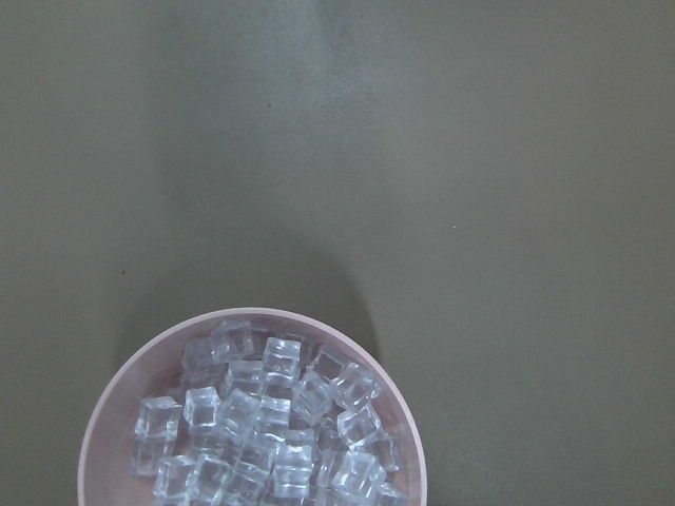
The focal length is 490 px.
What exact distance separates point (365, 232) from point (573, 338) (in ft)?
0.581

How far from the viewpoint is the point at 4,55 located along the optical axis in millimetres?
392

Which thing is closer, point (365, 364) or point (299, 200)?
point (365, 364)

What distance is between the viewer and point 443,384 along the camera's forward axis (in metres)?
0.371

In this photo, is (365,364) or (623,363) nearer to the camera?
(365,364)

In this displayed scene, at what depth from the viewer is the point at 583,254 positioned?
37.2 centimetres

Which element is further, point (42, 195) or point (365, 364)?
point (42, 195)

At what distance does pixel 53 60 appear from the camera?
390 millimetres

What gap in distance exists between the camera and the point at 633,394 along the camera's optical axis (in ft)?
1.202

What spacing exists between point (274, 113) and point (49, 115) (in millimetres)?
181

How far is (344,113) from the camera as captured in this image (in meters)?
0.383

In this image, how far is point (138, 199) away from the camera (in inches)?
15.15

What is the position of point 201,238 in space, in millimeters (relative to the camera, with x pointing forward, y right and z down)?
(382, -107, -10)

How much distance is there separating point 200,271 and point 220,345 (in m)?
0.089

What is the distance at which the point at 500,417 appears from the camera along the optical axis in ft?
1.209

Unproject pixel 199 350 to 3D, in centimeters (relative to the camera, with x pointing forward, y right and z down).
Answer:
(31.6, -9.0, 6.4)

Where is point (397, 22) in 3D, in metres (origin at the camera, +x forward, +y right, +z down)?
(0.385, 0.046, -0.181)

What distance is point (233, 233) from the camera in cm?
38.1

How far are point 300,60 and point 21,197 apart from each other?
0.247 meters

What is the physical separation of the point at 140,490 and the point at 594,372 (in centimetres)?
33.2

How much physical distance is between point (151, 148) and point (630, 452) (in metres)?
0.435
